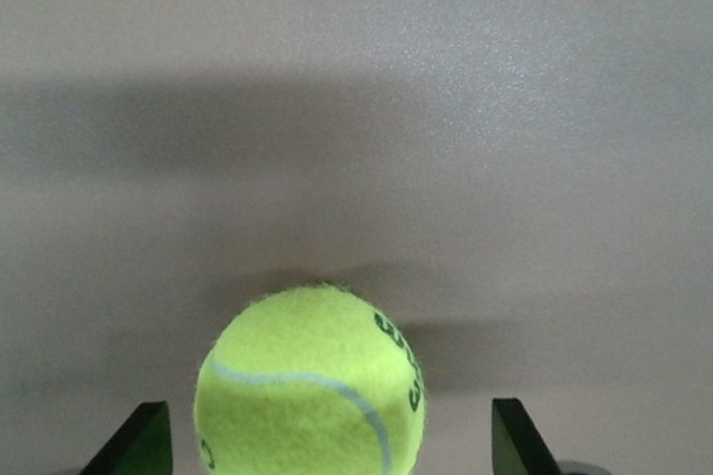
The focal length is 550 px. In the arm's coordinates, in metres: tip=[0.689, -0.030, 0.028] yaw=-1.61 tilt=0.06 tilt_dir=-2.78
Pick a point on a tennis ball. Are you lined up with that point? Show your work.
Tennis ball: pixel (309, 406)
Going straight down, the gripper lands at: (331, 410)
Offset right in the picture ≈ -0.005 m
Offset up in the picture ≈ 0.015 m
Picture right, in the arm's axes = (cos(yaw), sin(yaw)) = (cos(-1.61), sin(-1.61)) = (-0.039, -0.999)
Picture up, in the arm's axes = (-sin(yaw), cos(yaw)) = (0.999, -0.039)
Move = offset right × picture right + offset up × picture up = -0.005 × (-0.039, -0.999) + 0.015 × (0.999, -0.039) = (0.015, 0.004) m
New position = tip + move = (0.689, -0.030) + (0.015, 0.004) = (0.704, -0.026) m
Distance to move = √(0.015² + 0.004²) = 0.016 m
Lined up (within 0.02 m)? 0.016 < 0.02, so yes
